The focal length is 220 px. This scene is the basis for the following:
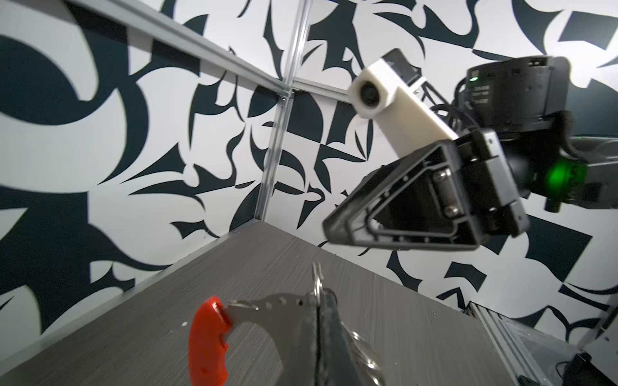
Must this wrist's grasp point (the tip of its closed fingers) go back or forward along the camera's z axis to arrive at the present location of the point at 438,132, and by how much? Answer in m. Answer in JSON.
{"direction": "forward", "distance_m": 0.067}

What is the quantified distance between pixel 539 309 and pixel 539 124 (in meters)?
0.733

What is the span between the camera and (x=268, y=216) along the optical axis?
810mm

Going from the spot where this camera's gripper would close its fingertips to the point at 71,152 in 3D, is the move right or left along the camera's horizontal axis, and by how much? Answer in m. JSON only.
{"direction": "left", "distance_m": 0.316}

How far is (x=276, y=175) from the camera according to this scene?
2.538 feet

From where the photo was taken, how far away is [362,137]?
0.670 m

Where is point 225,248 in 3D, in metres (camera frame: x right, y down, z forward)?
(-0.237, 0.155, 0.558)

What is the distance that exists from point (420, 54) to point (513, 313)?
0.749 meters

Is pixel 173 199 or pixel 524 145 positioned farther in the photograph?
pixel 173 199

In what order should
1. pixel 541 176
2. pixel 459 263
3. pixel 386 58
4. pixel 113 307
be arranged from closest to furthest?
pixel 386 58
pixel 541 176
pixel 113 307
pixel 459 263

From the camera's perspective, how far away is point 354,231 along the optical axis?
4.74 inches

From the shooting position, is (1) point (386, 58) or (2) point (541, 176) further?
(2) point (541, 176)

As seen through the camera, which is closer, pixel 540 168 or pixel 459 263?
pixel 540 168

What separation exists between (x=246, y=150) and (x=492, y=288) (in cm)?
81.7

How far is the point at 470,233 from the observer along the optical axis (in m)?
0.131

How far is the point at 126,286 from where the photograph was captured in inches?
15.60

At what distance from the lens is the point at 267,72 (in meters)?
0.596

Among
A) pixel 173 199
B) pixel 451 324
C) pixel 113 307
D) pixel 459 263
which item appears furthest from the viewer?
pixel 459 263

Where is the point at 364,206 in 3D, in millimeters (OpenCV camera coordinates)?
(28, 12, 126)

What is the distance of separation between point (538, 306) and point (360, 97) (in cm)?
83.4

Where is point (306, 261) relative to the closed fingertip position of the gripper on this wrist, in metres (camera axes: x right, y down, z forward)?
(-0.027, 0.153, 0.519)

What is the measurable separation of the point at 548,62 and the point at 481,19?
54.2cm

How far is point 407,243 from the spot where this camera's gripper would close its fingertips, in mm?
65

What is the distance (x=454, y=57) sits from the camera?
1.877 ft

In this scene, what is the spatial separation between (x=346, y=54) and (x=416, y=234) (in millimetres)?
648

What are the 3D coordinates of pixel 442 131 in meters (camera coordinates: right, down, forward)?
(0.092, -0.036, 0.159)

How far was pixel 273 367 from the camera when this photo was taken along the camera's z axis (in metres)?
0.334
